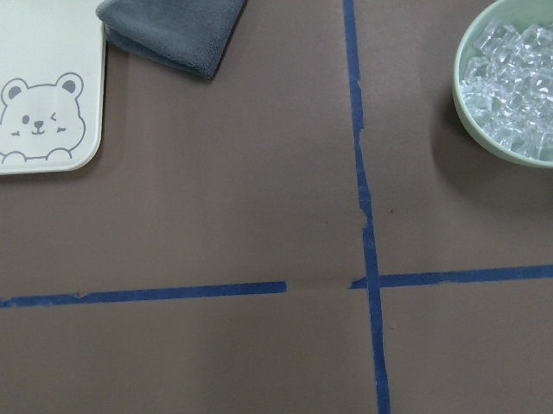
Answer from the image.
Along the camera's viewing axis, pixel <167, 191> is 37 centimeters out.
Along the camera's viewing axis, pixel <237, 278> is 35 centimeters out.
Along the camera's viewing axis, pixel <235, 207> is 36 centimeters out.
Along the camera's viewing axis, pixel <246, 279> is 35 centimeters out.
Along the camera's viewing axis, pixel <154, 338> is 35 centimeters out.
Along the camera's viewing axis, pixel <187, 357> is 35 centimeters out.
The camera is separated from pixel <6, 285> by 38 centimeters.
